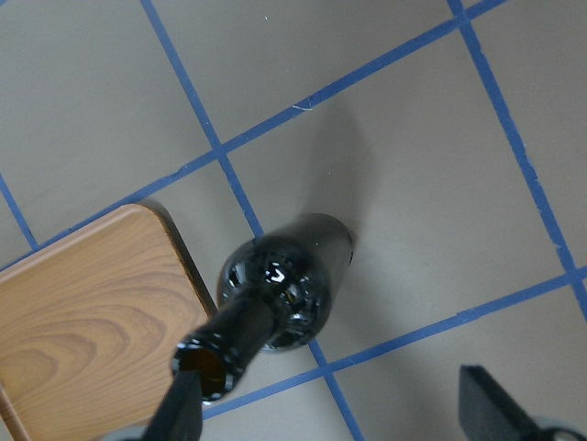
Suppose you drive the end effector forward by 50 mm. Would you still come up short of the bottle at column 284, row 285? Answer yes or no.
yes

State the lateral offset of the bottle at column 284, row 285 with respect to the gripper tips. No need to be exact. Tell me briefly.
18 mm to the left, roughly.

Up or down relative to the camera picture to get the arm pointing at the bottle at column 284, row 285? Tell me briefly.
Should be up.

